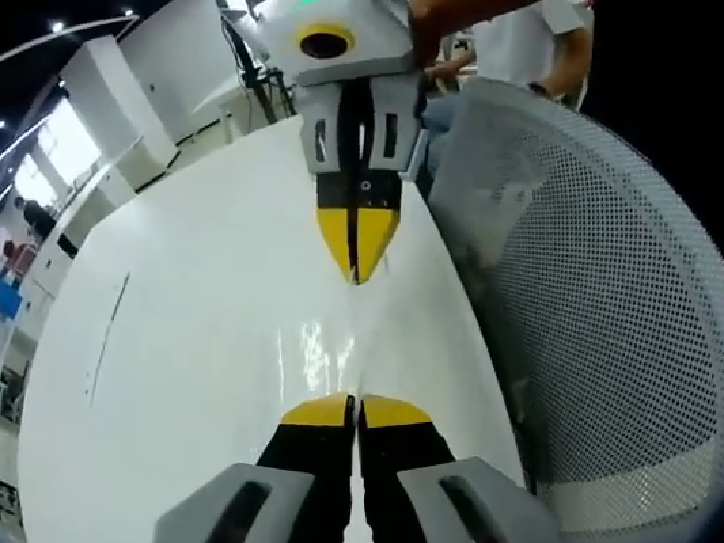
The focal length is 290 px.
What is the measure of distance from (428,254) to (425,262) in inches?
0.45

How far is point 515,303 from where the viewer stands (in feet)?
0.763

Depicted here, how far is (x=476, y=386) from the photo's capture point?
0.209m

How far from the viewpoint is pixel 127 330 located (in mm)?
360

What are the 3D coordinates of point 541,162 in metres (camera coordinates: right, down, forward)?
(0.149, -0.088, 0.192)

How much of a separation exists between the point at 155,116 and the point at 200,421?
4440 mm

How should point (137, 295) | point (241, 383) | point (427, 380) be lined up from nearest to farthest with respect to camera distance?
point (427, 380), point (241, 383), point (137, 295)

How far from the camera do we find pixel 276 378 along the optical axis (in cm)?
25.9

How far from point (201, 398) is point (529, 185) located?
0.385 meters

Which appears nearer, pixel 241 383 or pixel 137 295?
pixel 241 383

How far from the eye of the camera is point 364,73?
137 millimetres

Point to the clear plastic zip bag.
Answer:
[332, 348]

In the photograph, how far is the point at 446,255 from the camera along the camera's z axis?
0.967 ft

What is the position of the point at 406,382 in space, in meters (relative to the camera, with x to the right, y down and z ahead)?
(0.038, 0.093, 0.228)

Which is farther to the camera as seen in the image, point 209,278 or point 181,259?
point 181,259

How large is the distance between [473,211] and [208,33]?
4635 millimetres

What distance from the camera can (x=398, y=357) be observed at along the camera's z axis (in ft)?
0.799

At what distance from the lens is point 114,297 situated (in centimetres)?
43.1
